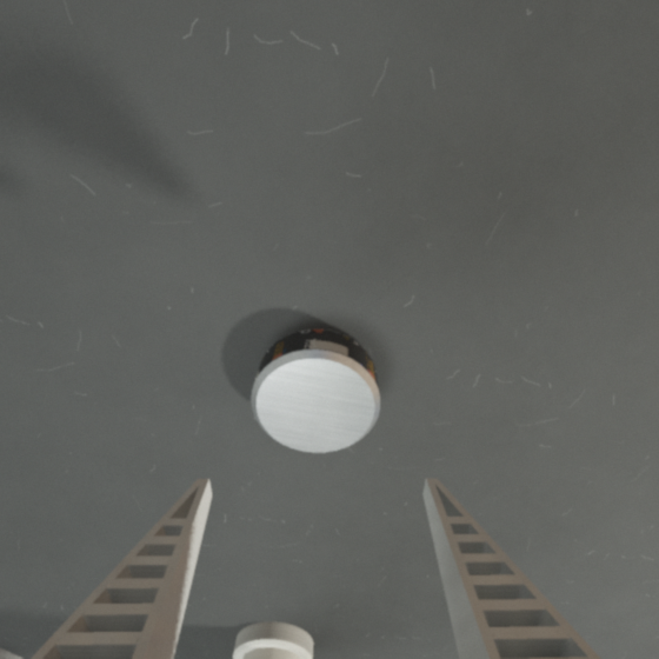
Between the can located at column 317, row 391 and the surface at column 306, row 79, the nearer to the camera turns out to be the surface at column 306, row 79.
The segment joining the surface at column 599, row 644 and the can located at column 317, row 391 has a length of 19 inches.
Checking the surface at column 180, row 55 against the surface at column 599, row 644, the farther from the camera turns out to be the surface at column 599, row 644.
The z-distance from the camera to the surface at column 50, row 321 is 11 inches.
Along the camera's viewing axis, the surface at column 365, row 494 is 14 inches out.
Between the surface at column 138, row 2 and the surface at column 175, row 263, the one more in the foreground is the surface at column 138, row 2.
